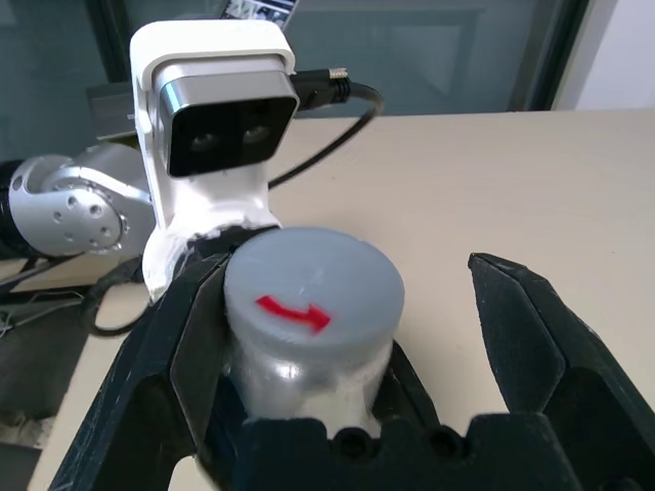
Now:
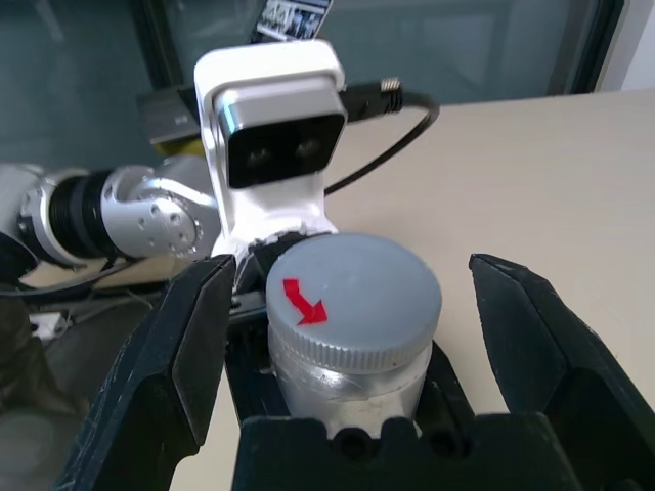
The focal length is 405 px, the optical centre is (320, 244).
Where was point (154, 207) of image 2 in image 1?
[71, 198]
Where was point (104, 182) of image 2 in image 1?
[14, 172]
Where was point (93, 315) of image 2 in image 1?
[38, 320]
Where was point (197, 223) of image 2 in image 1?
[122, 217]
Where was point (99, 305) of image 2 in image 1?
[46, 309]
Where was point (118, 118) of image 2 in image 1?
[71, 111]
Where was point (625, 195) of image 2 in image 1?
[580, 205]
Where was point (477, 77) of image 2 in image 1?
[442, 87]
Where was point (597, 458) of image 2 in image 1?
on the gripper
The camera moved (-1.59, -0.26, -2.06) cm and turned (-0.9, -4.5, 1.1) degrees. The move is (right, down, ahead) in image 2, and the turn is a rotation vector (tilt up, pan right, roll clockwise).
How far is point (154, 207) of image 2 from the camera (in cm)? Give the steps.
In image 1: (71, 198)
Lens distortion: small
Without the rotation = (71, 198) rotated by (0.9, 4.5, -1.1) degrees = (112, 198)
Disparity in x = 112 - 154 = -42 px
Pixels from centre = 112 - 320 = -208 px
Depth = (focal length * move right - pixels from centre * move ahead) / disparity = (405 * (-1.59) - (-208) * (-2.06)) / (-42) = (-643.95 - 428.48) / (-42) = -1072.43 / (-42) = 25.5 cm
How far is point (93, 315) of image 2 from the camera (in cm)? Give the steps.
In image 1: (38, 320)
Lens distortion: small
Without the rotation = (38, 320) rotated by (0.9, 4.5, -1.1) degrees = (85, 315)
Disparity in x = 85 - 93 = -8 px, too small to triangulate
Estimated depth: about 124.4 cm
